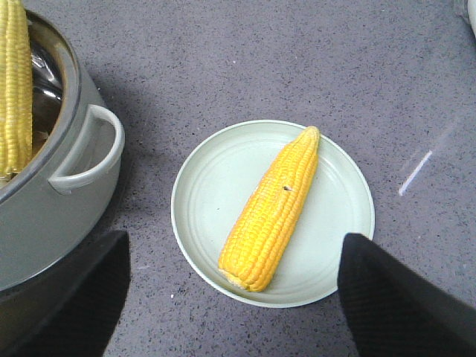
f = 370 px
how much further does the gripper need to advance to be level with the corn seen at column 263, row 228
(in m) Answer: 0.178 m.
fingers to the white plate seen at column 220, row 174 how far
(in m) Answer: 0.275 m.
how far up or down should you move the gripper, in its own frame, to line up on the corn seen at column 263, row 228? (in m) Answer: Down: 0.094 m.
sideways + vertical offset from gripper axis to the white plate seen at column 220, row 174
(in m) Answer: Left: 0.016 m / down: 0.078 m.
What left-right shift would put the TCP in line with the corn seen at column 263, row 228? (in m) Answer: Right: 0.024 m.
